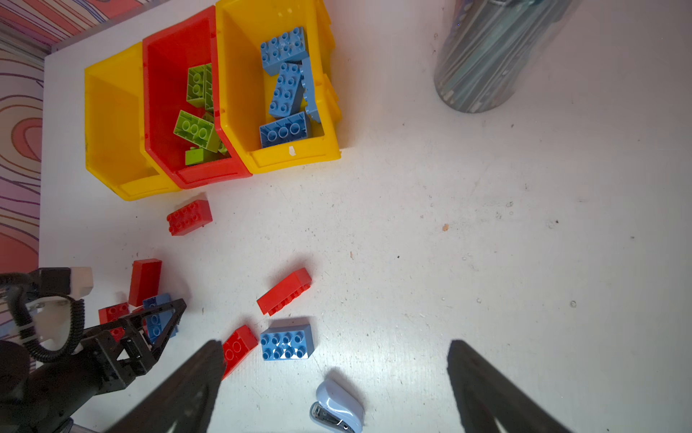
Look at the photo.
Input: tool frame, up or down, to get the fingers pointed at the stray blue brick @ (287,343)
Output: down
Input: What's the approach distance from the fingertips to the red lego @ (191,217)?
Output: 25.8 cm
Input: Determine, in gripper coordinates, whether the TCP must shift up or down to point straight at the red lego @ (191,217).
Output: down
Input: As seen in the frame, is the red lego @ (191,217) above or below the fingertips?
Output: above
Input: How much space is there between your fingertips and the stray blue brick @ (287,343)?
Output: 22.7 cm
